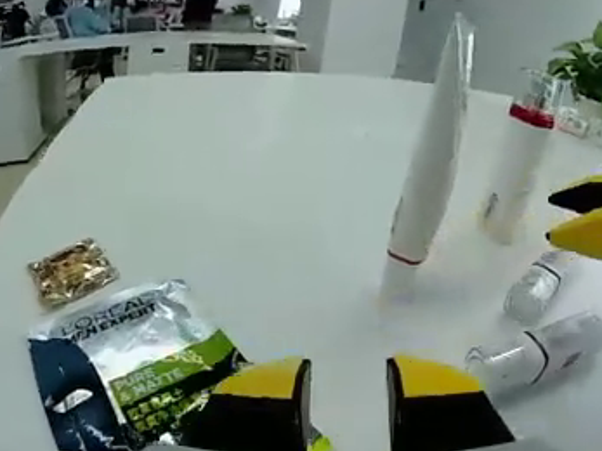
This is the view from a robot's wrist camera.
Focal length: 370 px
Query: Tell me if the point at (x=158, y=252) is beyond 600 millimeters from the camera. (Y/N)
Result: N
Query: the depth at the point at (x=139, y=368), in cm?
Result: 17.2 centimeters
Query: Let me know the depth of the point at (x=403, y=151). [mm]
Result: 504 millimeters
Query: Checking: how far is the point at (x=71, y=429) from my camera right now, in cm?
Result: 12.9 centimeters
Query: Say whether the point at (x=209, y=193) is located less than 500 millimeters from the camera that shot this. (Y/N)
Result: Y
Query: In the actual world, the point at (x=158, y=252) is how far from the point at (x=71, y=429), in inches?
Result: 6.1 inches
